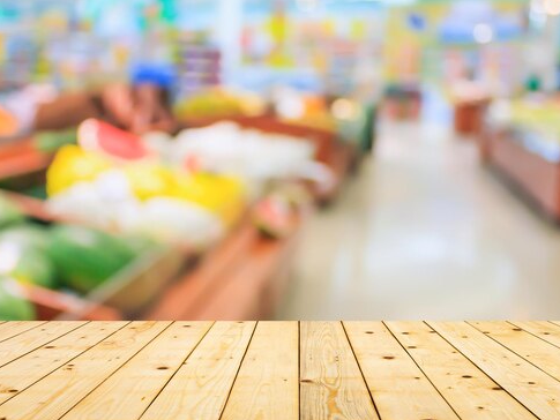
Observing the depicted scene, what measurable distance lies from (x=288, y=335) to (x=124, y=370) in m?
0.63

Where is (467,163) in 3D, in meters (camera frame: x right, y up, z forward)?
(1.42, 0.35, 6.04)

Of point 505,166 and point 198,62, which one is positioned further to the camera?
point 505,166

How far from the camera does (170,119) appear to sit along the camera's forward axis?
4.20 meters

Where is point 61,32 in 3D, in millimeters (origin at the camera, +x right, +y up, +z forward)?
(-813, 661, 2999)

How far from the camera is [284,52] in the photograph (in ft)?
12.8

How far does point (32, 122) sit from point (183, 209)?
0.75 meters

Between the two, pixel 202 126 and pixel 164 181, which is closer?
pixel 164 181

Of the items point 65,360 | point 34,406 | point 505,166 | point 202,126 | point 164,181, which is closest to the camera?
point 34,406

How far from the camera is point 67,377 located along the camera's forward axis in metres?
2.05

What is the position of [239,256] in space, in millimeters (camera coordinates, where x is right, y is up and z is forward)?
(-145, -168, 2881)

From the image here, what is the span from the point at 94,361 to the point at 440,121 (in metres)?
2.46

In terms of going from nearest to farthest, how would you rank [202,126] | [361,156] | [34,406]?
[34,406], [202,126], [361,156]

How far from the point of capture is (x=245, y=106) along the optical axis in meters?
4.86

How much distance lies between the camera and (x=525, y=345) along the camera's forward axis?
2.54 m

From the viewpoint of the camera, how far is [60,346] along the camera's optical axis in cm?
235

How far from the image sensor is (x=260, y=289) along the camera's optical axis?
9.49 ft

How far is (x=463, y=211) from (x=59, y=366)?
2.70 metres

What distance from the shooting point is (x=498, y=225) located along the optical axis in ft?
14.1

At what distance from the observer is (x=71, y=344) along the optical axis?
2.37 metres

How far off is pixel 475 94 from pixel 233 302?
228 cm

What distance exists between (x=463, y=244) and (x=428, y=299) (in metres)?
0.59
